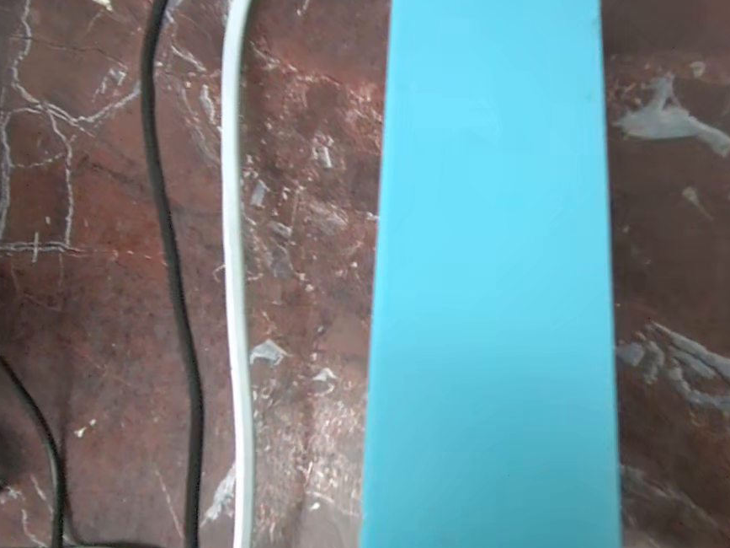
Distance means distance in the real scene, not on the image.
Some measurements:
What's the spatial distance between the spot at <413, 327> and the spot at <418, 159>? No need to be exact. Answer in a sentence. A straight line from the spot at <413, 327> to the spot at <418, 159> would be 2 cm long.
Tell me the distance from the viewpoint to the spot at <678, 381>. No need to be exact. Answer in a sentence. From where the picture was taken, the spot at <678, 381> is about 12 cm away.
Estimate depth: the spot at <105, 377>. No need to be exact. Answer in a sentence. Seen from the camera, the spot at <105, 377> lies at a depth of 20 cm.
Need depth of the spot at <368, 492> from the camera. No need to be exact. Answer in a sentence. Relative to the camera, the spot at <368, 492> sits at a depth of 7 cm.
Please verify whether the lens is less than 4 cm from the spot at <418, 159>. Nope
